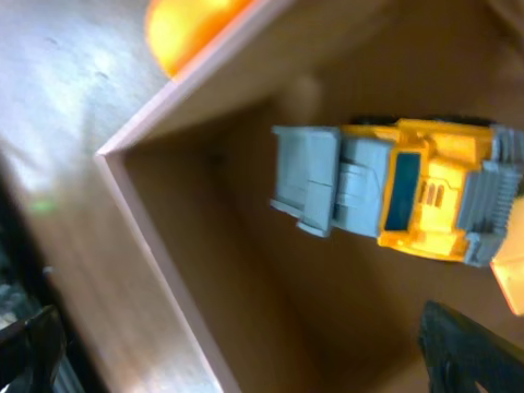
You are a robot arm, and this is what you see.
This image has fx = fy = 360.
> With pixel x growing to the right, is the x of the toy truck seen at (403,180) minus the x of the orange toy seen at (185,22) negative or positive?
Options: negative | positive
positive
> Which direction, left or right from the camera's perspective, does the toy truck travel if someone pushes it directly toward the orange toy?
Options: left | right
left
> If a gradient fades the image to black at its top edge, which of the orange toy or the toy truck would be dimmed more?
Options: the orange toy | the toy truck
the orange toy
